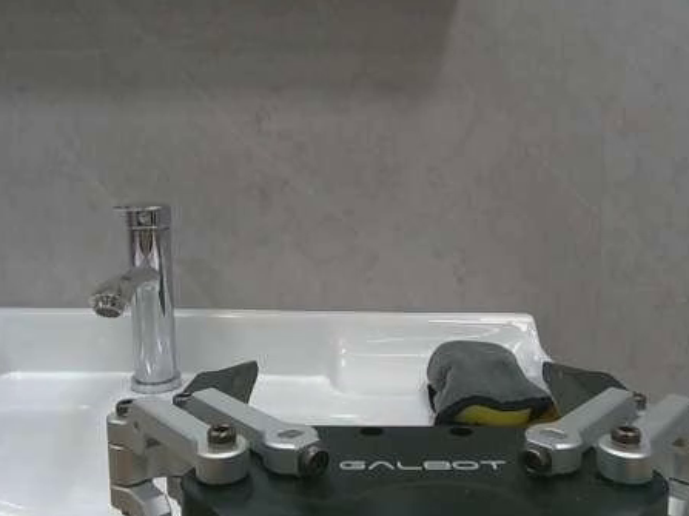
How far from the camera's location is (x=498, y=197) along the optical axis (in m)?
0.67

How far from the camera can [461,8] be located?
64.3cm

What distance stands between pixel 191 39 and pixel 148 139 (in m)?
0.12

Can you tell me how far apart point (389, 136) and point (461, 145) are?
0.267 feet

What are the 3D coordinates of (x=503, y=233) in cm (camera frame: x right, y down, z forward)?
(17.9, -2.8, 67.0)

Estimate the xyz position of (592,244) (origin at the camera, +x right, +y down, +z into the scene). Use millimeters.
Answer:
(282, -16, 667)

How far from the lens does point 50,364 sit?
2.206 feet

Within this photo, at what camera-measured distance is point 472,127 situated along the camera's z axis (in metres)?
0.66

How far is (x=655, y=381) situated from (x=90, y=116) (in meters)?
0.71

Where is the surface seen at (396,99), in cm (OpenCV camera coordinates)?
(5.8, -17.6, 65.7)

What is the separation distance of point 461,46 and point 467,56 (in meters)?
0.01

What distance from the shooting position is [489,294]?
678mm

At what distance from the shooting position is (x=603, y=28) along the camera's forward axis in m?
0.64

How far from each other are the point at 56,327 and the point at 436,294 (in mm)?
423

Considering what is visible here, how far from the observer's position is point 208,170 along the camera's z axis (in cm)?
67.3

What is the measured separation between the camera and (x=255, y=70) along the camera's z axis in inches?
25.94

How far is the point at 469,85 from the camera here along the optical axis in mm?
652

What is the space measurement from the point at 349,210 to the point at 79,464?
14.42 inches
